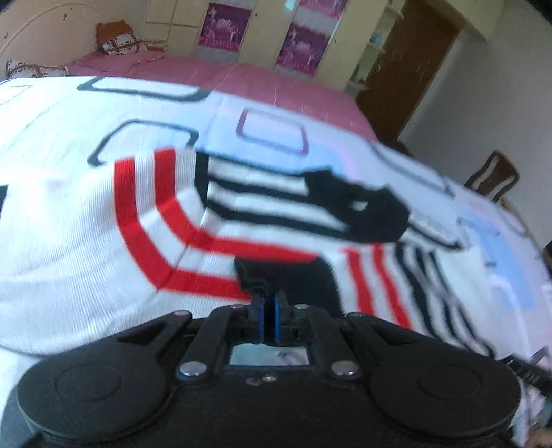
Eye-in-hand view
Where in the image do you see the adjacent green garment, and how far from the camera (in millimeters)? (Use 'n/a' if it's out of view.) n/a
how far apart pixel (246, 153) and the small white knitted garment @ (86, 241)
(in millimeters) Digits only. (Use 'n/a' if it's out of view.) 204
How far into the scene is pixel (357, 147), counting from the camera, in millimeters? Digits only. 424
